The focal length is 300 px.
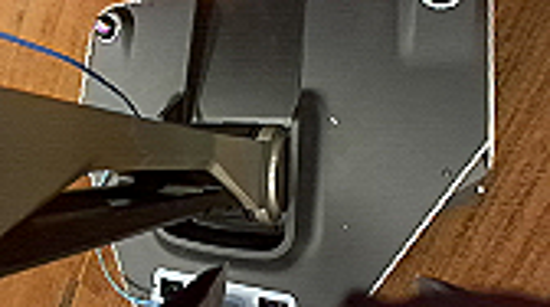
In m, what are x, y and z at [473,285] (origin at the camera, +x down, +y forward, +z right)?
(0.262, 0.580, 0.391)

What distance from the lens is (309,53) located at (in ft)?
1.331

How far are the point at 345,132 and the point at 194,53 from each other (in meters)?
0.272

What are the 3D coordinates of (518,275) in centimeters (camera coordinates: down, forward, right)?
(23.6, 56.5, 46.8)

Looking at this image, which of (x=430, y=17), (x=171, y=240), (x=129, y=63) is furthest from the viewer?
(x=129, y=63)

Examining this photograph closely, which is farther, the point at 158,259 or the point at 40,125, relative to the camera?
the point at 158,259

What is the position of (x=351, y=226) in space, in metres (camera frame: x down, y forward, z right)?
(0.094, 0.377, 0.099)

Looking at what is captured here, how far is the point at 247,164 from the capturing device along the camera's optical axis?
328 millimetres

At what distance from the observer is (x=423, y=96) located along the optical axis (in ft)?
1.202

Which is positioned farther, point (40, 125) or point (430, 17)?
point (430, 17)

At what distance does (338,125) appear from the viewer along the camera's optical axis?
15.31 inches

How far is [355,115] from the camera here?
1.265ft

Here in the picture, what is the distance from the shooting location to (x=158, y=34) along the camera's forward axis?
0.487 metres

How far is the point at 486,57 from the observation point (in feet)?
1.139

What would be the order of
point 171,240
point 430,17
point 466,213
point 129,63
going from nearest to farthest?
point 430,17 → point 171,240 → point 129,63 → point 466,213

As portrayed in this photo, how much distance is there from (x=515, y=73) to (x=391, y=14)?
373 mm

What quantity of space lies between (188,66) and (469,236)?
641 millimetres

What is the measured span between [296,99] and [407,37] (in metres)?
0.163

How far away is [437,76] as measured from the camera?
363mm

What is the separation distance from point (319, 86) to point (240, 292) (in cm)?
30.4

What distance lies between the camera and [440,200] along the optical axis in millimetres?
354

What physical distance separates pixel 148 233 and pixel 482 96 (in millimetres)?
491

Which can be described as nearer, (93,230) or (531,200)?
(93,230)
